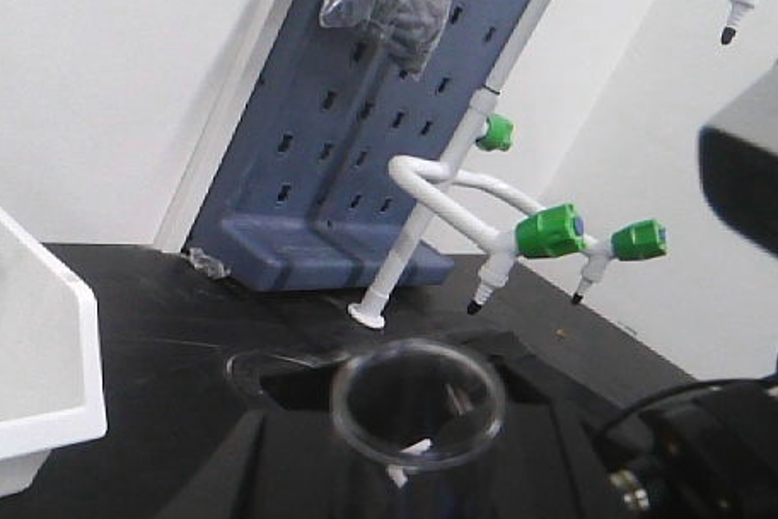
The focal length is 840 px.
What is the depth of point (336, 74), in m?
0.85
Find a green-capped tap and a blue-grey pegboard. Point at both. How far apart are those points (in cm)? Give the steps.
Green-capped tap: pixel (550, 233), depth: about 67.1 cm
Blue-grey pegboard: pixel (302, 210), depth: about 93.8 cm
Offset across the image: about 23.1 cm
Depth offset = 93.8 - 67.1 = 26.7 cm
Distance = sqrt(offset across the image^2 + depth offset^2) = sqrt(23.1^2 + 26.7^2) = 35.3 cm
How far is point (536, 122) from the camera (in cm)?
134.9
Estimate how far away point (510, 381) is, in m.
1.08
